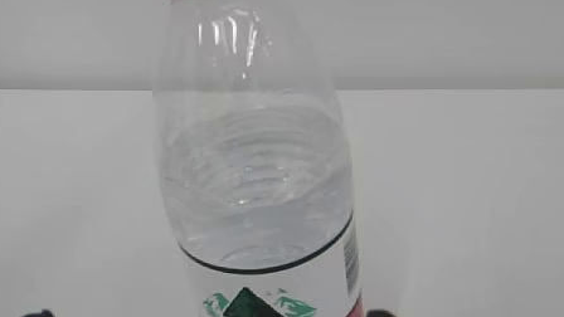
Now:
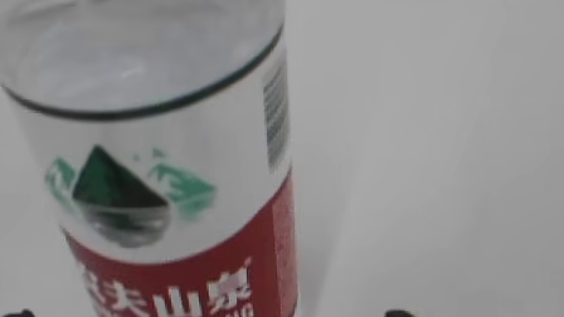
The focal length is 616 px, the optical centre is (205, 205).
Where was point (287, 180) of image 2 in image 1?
[359, 299]
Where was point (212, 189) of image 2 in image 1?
[313, 310]
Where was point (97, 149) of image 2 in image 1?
[245, 289]
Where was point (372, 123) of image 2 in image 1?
[417, 230]
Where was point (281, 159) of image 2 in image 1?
[355, 286]
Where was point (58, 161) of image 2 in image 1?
[217, 294]
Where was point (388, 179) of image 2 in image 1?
[433, 277]
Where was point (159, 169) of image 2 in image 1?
[282, 299]
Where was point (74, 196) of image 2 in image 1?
[224, 315]
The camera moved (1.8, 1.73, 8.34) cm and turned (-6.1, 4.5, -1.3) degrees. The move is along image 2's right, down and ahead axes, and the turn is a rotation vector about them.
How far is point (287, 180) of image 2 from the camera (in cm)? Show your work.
Match in image 1: (359, 299)
Lens distortion: small
With the camera's turn undone = (359, 299) rotated by (6.1, -4.5, 1.3) degrees = (306, 235)
Shift in y = 235 - 180 = 55 px
Pixels from centre = 235 - 205 = 30 px
Depth = (focal length * move down - pixels from centre * move ahead) / shift = (616 * 1.73 - 30 * 8.34) / 55 = (1065.68 - 250.2) / 55 = 815.48 / 55 = 14.8 cm
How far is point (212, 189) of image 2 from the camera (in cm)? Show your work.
Match in image 1: (313, 310)
Lens distortion: small
With the camera's turn undone = (313, 310) rotated by (6.1, -4.5, 1.3) degrees = (261, 245)
Shift in y = 245 - 189 = 56 px
Pixels from centre = 245 - 205 = 40 px
Depth = (focal length * move down - pixels from centre * move ahead) / shift = (616 * 1.73 - 40 * 8.34) / 56 = (1065.68 - 333.6) / 56 = 732.08 / 56 = 13.1 cm
